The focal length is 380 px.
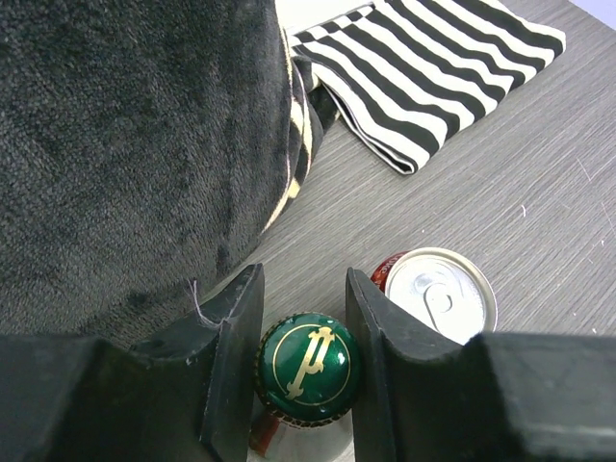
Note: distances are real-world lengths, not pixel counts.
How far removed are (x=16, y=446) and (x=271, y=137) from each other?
167mm

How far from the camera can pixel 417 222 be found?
0.326 meters

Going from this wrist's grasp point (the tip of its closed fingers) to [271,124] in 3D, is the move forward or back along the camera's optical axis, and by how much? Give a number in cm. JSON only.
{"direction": "forward", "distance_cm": 3.2}

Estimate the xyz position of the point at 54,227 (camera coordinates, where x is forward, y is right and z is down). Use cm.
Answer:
(10.4, -7.1, -0.2)

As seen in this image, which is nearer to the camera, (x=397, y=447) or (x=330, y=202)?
(x=397, y=447)

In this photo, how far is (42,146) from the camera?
0.095m

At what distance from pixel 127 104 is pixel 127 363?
9.0cm

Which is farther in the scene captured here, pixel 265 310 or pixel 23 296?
pixel 265 310

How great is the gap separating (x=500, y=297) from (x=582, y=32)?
1.318ft

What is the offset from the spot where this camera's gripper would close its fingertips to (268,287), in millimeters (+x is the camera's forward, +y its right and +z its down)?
(139, -28, 24)

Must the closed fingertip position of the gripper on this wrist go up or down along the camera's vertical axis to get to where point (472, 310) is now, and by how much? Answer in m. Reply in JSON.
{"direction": "down", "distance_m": 0.019}

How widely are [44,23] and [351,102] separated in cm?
29.7

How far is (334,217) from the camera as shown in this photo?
1.054 ft

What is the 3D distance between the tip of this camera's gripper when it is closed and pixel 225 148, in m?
0.059

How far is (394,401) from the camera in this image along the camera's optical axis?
0.064m

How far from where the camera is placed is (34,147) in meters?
0.094

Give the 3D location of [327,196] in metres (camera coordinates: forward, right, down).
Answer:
(0.330, 0.017, -0.031)

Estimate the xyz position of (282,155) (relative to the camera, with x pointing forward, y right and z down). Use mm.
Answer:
(202, -14, -41)

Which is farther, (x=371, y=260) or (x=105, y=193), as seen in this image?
(x=371, y=260)

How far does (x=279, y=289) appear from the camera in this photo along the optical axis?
0.946 ft

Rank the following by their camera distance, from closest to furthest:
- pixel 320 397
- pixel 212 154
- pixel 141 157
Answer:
pixel 320 397 < pixel 141 157 < pixel 212 154

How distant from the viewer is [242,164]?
16.2cm

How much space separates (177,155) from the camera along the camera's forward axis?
0.129m

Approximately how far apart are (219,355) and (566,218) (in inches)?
14.50

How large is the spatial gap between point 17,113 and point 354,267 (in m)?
0.245

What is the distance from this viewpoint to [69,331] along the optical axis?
0.124 m

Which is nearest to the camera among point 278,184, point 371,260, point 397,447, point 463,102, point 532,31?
point 397,447
